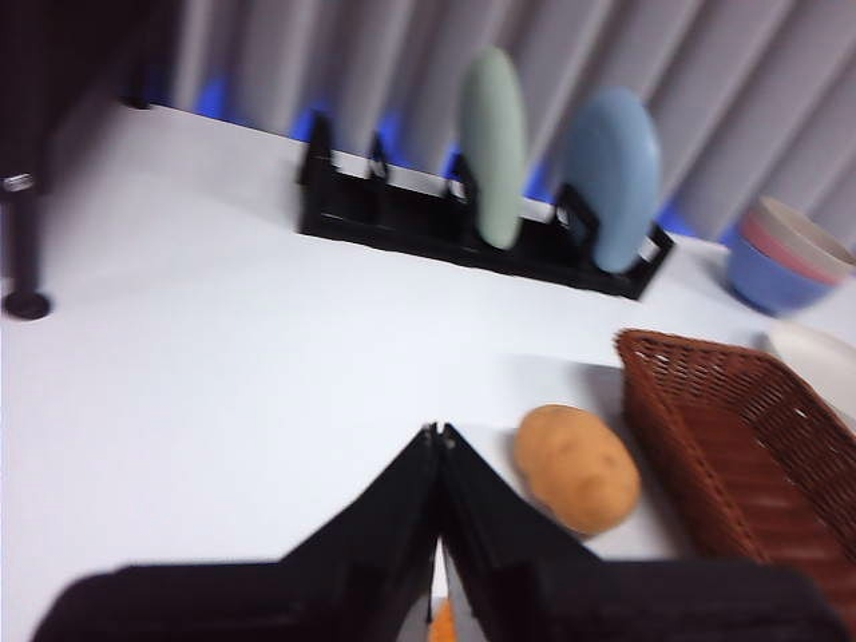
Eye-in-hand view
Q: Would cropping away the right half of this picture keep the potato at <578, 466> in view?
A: no
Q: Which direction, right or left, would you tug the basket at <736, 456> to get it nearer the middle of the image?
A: left
